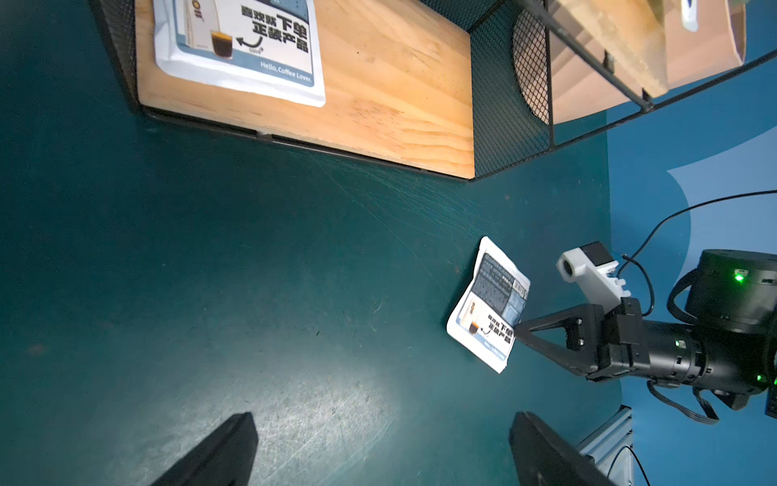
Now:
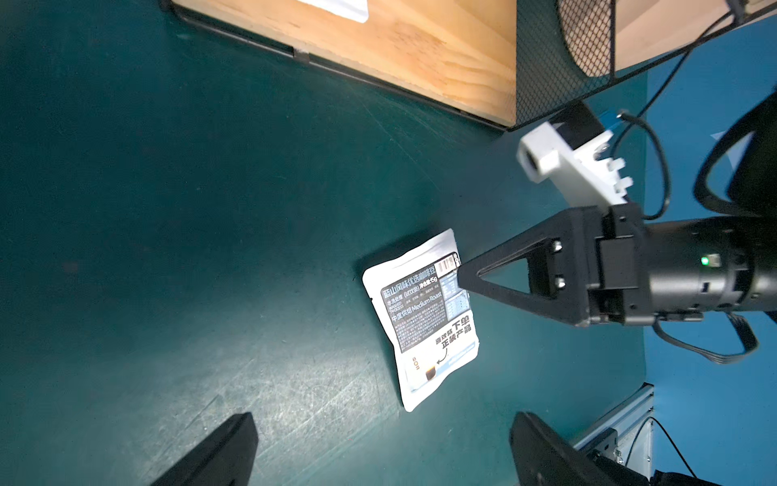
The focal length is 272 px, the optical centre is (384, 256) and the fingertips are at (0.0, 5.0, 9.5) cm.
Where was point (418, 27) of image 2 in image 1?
[376, 102]
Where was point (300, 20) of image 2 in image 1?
[261, 109]
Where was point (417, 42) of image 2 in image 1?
[375, 115]
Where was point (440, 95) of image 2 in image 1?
[399, 159]
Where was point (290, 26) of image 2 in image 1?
[252, 115]
